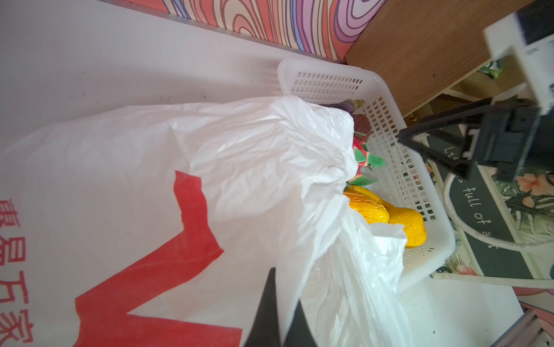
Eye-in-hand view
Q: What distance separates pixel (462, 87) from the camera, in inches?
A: Roughly 16.0 inches
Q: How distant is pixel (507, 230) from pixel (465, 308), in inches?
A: Roughly 8.5 inches
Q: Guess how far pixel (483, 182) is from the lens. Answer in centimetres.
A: Roughly 36.1 centimetres
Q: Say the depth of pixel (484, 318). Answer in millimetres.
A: Roughly 448 millimetres
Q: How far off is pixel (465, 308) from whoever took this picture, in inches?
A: Roughly 17.1 inches
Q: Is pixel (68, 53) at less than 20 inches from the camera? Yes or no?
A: Yes
